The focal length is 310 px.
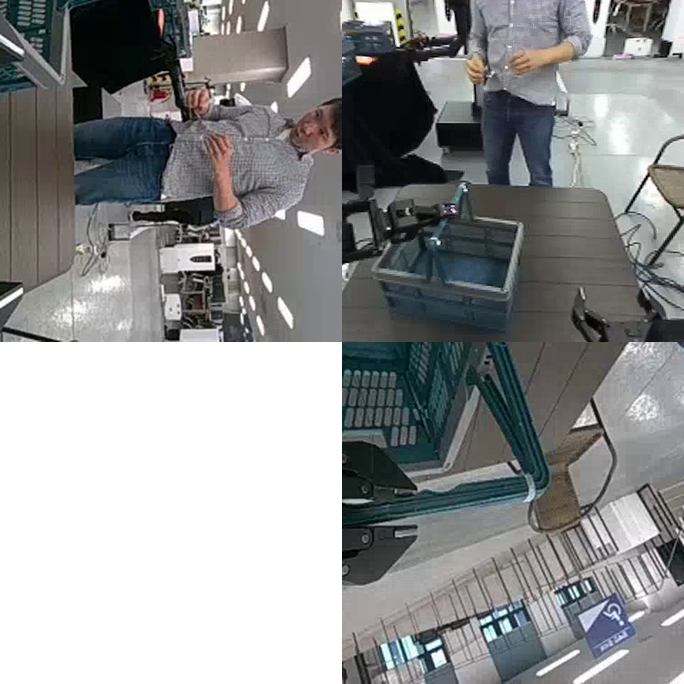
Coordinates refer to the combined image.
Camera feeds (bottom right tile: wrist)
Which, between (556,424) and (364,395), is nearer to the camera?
(364,395)

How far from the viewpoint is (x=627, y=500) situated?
17.240ft

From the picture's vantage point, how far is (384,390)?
11.71 inches

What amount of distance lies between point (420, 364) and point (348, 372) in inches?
2.56

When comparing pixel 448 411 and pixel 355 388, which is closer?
pixel 448 411

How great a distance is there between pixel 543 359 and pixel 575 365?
71 millimetres

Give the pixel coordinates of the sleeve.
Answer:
(466, 493)

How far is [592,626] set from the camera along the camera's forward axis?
3.582 meters

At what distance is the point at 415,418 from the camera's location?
29.8cm

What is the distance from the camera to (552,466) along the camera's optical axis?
1.877 meters

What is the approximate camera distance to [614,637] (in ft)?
11.599

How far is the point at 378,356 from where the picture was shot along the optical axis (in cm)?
30.8

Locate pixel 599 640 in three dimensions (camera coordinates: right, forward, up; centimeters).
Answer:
(100.4, 349.1, -148.8)

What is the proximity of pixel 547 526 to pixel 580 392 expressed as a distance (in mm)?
1235

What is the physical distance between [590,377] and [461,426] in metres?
0.415

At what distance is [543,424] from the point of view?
653mm

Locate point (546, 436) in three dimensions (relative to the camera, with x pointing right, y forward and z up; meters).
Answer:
(0.078, 0.711, 0.176)

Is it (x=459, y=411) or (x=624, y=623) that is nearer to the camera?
(x=459, y=411)
